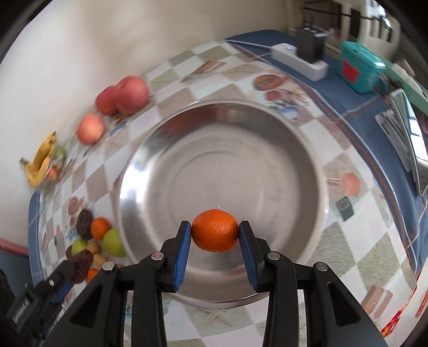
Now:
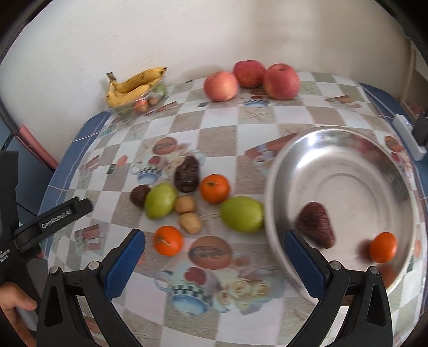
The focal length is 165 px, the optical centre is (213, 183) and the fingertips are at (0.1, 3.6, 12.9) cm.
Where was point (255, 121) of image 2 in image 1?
[115, 150]
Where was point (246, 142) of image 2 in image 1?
[112, 176]
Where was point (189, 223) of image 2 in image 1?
[96, 262]
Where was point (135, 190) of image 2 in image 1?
[67, 252]
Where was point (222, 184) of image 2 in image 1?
[100, 225]
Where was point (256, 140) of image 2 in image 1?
[118, 169]
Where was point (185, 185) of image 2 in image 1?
[85, 235]
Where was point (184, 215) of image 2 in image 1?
[93, 257]
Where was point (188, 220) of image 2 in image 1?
[95, 260]
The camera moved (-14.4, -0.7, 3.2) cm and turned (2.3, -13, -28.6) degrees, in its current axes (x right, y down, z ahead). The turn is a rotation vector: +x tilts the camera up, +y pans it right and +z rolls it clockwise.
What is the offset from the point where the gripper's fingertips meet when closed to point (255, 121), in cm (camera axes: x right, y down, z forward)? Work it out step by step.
Match in image 1: (115, 150)
Lens distortion: too large to triangulate
Depth ≈ 26.3 cm
Right of the camera ≈ 7.2 cm
Down from the camera ≈ -10.7 cm
From the fingertips = (right, down, depth) - fingertips = (7.2, -10.7, 26.3) - (0.1, 3.6, 12.9) = (7.1, -14.3, 13.4) cm
Would closing now pinch that exact spot? no
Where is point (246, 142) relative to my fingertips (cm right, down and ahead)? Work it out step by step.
Match in image 1: (112, 176)
Lens distortion: too large to triangulate
Depth ≈ 24.6 cm
Right of the camera ≈ 5.1 cm
Down from the camera ≈ -6.3 cm
From the fingertips = (right, down, depth) - fingertips = (5.1, -6.3, 24.6) - (0.1, 3.6, 12.9) = (5.0, -9.9, 11.7) cm
Would closing now pinch that exact spot? no
